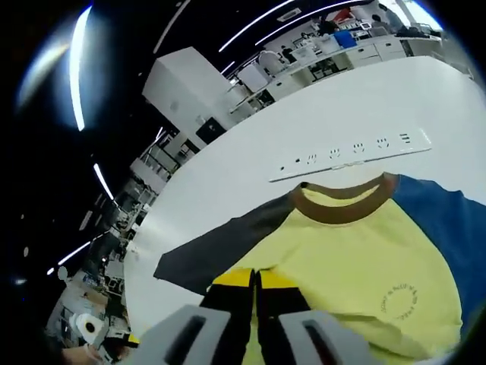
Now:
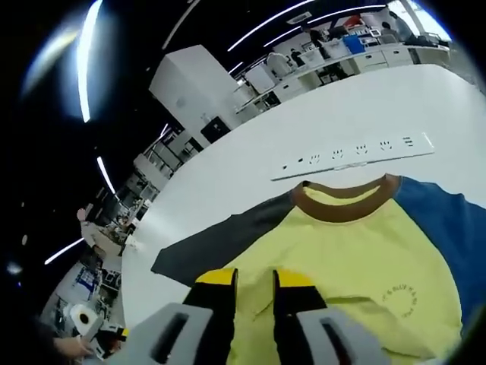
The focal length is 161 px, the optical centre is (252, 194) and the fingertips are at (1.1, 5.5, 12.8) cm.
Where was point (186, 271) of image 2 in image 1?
[189, 275]
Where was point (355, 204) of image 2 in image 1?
[354, 205]
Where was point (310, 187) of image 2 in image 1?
[308, 188]
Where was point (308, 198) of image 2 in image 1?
[307, 199]
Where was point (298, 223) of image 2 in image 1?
[297, 226]
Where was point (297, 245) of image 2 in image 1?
[297, 249]
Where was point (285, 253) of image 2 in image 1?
[285, 256]
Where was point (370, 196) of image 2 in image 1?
[369, 196]
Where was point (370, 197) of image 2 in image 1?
[369, 197]
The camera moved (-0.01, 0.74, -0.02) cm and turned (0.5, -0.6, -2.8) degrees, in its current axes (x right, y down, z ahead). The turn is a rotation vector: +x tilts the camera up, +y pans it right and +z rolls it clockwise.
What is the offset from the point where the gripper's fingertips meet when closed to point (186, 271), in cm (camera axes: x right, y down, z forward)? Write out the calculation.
In image 1: (189, 275)
Lens distortion: too large to triangulate
Depth by eye ≈ 27.5 cm
Right of the camera ≈ -13.2 cm
Down from the camera ≈ 15.3 cm
Offset = (right, down, depth) - fingertips = (-13.2, 15.3, 27.5) - (1.1, 5.5, 12.8) = (-14.3, 9.8, 14.7) cm
Between the fingers? no
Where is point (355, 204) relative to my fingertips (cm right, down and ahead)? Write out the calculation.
In image 1: (354, 205)
Lens distortion: too large to triangulate
Depth by eye ≈ 14.3 cm
Right of the camera ≈ 10.8 cm
Down from the camera ≈ 1.1 cm
Offset = (right, down, depth) - fingertips = (10.8, 1.1, 14.3) - (1.1, 5.5, 12.8) = (9.7, -4.4, 1.5) cm
Between the fingers? no
